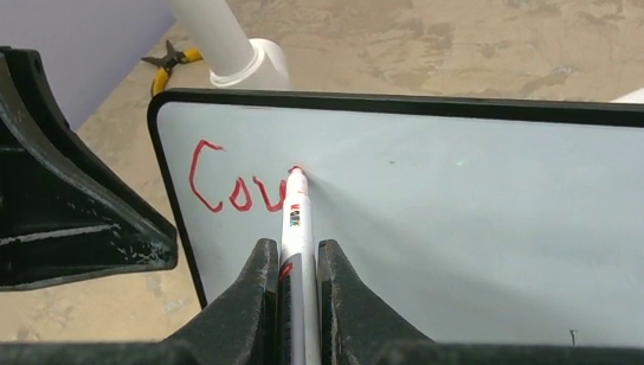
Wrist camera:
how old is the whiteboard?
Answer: Can't tell its age from a photo.
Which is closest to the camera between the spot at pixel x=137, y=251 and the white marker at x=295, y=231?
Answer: white marker at x=295, y=231
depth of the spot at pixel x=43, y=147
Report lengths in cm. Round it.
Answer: 21
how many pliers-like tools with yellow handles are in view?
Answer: Just one.
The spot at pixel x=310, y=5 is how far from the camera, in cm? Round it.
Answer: 67
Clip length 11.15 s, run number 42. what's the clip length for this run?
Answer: The clip length is 11.15 s.
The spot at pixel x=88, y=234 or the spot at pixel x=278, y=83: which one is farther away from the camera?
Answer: spot at pixel x=278, y=83
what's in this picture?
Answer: A black gripper is holding a white marker against a black-framed whiteboard with red handwriting on it, on a tan floor.
